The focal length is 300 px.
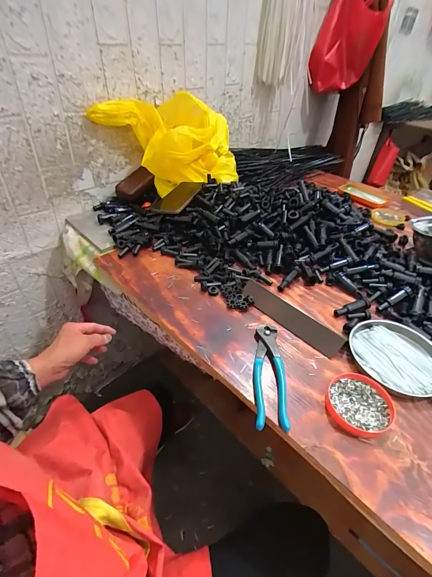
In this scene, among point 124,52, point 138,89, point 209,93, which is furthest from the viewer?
point 209,93

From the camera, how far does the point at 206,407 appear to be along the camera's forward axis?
4.011ft

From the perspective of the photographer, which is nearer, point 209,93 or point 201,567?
point 201,567

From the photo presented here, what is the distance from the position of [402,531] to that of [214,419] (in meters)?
0.962

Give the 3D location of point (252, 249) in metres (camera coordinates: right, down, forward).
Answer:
(0.081, -0.085, 0.654)

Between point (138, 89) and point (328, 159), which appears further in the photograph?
point (328, 159)

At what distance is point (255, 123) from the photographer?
1170 millimetres

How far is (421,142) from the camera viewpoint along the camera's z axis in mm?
2269

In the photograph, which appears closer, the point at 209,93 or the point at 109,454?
the point at 109,454

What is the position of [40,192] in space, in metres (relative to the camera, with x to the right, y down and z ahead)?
(-0.427, -0.232, 0.722)

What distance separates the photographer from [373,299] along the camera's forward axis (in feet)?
1.816

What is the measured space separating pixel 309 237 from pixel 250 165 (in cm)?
46.0

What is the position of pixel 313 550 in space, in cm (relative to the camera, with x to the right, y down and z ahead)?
(15.1, 40.6, 45.9)

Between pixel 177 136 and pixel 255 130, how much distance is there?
26.09 inches

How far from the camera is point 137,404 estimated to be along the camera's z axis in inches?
24.84

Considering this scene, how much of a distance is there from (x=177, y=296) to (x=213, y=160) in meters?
0.521

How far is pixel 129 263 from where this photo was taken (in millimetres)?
624

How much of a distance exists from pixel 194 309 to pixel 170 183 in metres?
0.481

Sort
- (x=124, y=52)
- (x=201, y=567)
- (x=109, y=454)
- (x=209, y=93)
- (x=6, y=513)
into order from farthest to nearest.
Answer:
(x=209, y=93)
(x=124, y=52)
(x=109, y=454)
(x=201, y=567)
(x=6, y=513)

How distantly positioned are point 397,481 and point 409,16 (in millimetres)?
1995

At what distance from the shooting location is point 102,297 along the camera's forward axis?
0.959 meters

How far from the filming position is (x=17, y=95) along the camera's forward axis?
1.978 ft

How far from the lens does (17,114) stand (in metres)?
0.617
